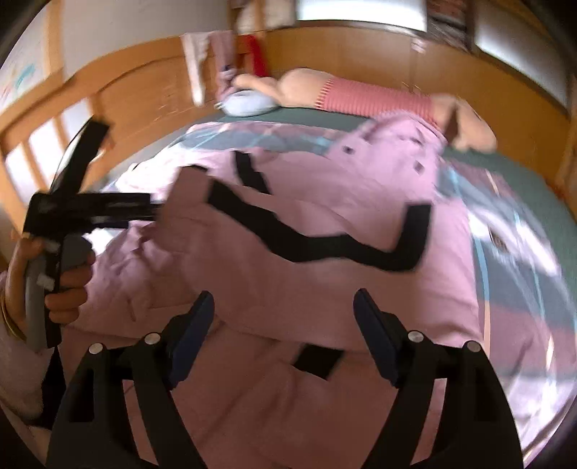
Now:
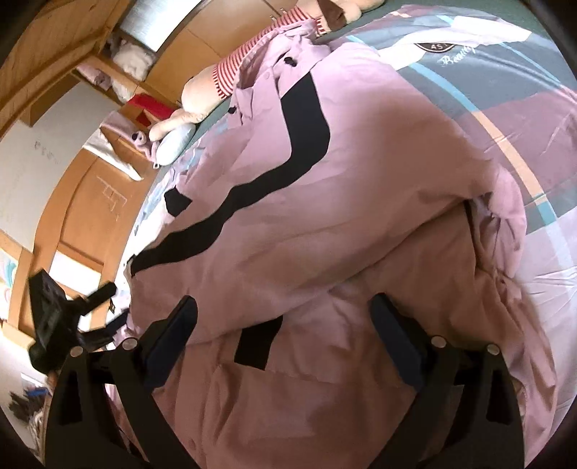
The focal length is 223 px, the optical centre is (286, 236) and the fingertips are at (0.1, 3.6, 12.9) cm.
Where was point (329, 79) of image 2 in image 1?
[443, 226]
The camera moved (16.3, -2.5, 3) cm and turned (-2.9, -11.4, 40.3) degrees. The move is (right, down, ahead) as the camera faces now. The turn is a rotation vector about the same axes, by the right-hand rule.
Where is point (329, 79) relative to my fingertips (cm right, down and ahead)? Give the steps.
Same point in image 1: (443, 226)
Lens distortion: too large to triangulate
Estimated depth ≈ 19.9 cm
Right of the camera ≈ 4.8 cm
Down from the camera ≈ -17.4 cm
Offset = (right, down, depth) − fingertips = (4.8, -17.4, 19.9) − (0.1, 3.6, 12.9) = (4.7, -21.0, 7.0) cm
Between the fingers? no
